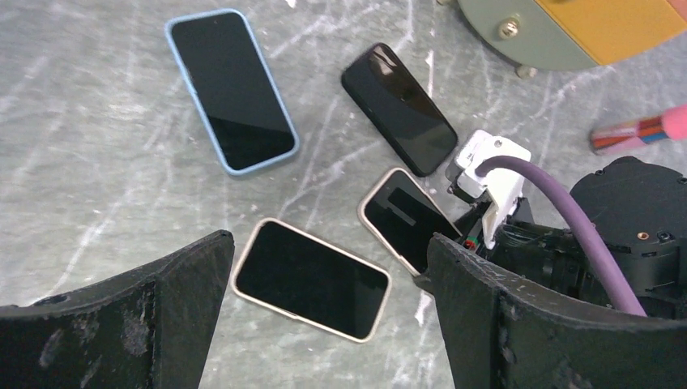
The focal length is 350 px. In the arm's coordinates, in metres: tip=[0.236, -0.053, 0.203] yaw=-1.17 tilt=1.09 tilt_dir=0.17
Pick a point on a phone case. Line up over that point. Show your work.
Phone case: pixel (270, 307)
Where the gripper would land: (254, 243)
Offset right in the image ≈ 0.017 m
Offset up in the image ≈ -0.057 m
Image right, in the arm's axes = (cos(yaw), sin(yaw)) = (cos(-1.17), sin(-1.17)) = (0.390, -0.921)
Image up, in the arm's axes = (-sin(yaw), cos(yaw)) = (0.921, 0.390)
Move = offset right * image right + offset up * image up = 0.017 * (0.390, -0.921) + (-0.057) * (0.921, 0.390) = (-0.046, -0.038) m
Target = tip + move = (0.236, -0.053) + (-0.046, -0.038) = (0.190, -0.091) m
Length of the move = sqrt((-0.046)^2 + (-0.038)^2) = 0.060 m
Lined up to begin with (within 0.02 m)? 0.060 >= 0.02, so no
